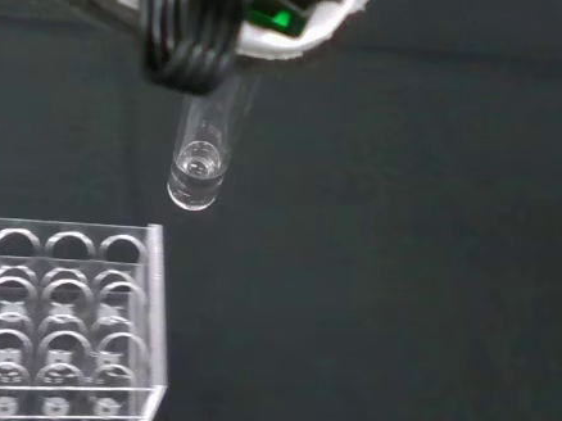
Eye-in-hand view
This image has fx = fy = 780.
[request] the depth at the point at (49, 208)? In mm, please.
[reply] 445 mm
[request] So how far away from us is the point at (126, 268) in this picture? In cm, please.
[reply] 43.8 cm
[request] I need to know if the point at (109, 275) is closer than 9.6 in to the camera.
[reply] no
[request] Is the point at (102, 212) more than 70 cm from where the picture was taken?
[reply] no
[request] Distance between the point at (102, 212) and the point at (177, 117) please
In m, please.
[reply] 0.093 m
